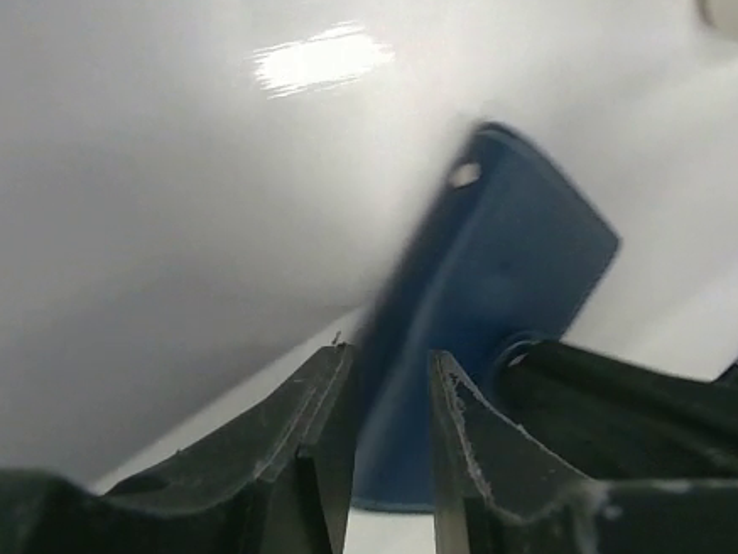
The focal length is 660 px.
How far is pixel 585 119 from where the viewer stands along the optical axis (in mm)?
195

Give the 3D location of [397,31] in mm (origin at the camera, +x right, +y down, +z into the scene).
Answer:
(6, -52, 138)

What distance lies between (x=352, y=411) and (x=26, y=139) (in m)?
0.081

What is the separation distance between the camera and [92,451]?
0.436 ft

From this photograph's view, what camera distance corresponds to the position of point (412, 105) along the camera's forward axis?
0.490 ft

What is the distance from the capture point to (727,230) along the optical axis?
0.314 m

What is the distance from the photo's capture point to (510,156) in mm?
170

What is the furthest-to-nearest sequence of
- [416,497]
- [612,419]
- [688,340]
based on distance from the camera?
1. [688,340]
2. [416,497]
3. [612,419]

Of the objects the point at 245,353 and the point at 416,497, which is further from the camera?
the point at 416,497

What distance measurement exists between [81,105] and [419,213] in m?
0.084

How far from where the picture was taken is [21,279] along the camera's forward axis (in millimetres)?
110

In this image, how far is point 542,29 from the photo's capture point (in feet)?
0.546

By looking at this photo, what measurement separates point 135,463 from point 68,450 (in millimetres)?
16

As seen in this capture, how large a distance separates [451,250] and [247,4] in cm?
7.9

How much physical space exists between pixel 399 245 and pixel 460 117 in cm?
3.5

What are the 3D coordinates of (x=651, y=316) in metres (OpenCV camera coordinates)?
(0.130, 0.018, 0.295)

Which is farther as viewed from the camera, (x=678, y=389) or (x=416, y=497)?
(x=416, y=497)

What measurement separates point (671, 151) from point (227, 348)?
0.605ft

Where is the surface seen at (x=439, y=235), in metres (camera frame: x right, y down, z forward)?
(0.018, -0.011, 0.169)

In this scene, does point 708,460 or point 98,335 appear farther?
point 708,460

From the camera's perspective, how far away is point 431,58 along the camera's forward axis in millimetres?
147

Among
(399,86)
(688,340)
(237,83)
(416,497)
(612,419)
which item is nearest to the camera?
(237,83)

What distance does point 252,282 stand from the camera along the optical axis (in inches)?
5.56
